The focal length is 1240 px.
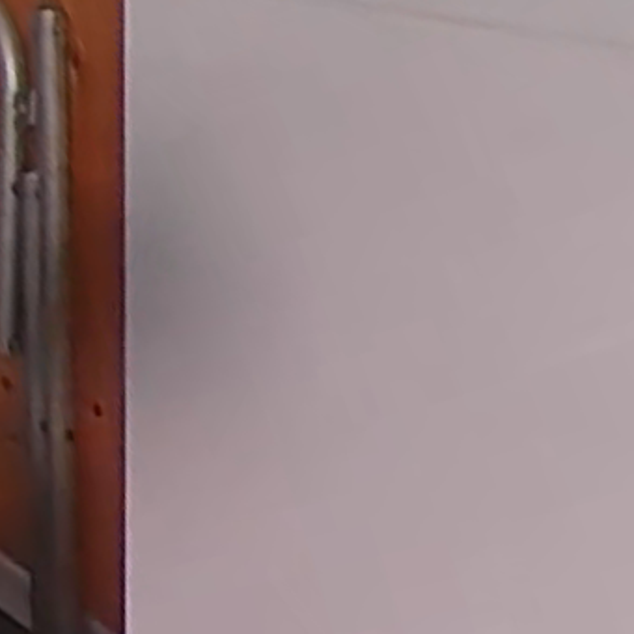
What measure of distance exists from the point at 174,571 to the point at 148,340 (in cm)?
10.7

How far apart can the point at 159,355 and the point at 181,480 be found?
59mm

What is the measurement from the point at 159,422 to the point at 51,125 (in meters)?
0.49

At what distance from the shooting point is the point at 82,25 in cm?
108.7

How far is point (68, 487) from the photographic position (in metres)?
1.10

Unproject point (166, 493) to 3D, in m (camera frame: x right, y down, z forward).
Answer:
(-0.070, 0.081, 0.578)

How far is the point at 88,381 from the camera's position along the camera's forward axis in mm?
1040

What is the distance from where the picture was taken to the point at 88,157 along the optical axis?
0.99 metres

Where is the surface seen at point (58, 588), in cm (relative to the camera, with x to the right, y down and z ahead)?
(-23.5, 24.6, 113.8)

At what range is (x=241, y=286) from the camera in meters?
0.56

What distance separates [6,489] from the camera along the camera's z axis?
4.163 ft

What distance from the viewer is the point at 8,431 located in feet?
4.05

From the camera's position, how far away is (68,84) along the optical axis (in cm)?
98.7

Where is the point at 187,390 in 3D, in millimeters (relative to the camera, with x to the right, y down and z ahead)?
(-60, 34, 570)

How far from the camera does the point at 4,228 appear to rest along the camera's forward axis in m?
1.04

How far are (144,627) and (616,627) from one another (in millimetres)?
252
